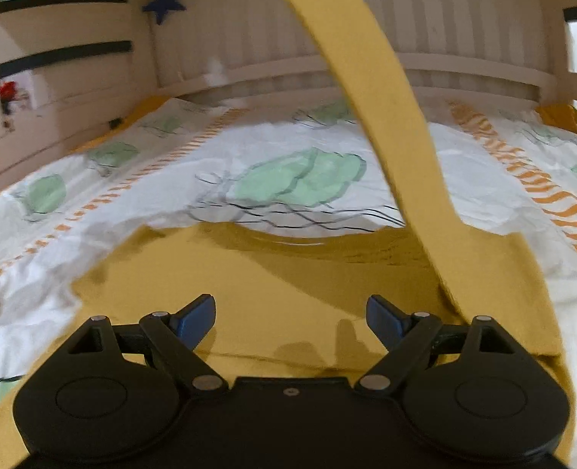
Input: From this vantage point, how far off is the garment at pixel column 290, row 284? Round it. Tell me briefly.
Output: Roughly 23 cm from the viewpoint.
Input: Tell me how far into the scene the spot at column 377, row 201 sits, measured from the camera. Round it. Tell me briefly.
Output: The spot at column 377, row 201 sits about 34 cm away.
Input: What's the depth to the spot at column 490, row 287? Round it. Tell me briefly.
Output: It's roughly 17 cm from the lens.
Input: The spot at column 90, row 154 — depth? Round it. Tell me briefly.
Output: Somewhere near 73 cm.
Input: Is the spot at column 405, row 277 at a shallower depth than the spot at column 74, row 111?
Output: yep
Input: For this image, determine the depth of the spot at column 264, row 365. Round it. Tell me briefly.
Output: Somewhere near 17 cm.
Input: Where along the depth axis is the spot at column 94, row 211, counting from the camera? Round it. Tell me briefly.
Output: 50 cm, roughly.
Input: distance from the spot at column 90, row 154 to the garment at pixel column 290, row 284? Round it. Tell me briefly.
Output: Roughly 87 cm.
